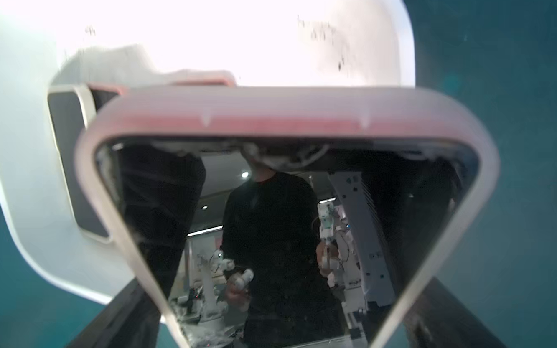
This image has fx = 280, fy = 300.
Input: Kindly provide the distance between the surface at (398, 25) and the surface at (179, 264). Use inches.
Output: 6.2 inches
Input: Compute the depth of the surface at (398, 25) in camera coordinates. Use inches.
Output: 6.1 inches
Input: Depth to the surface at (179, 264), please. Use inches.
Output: 3.6 inches
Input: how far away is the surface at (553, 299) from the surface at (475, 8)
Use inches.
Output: 9.7 inches
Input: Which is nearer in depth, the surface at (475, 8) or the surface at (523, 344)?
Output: the surface at (475, 8)
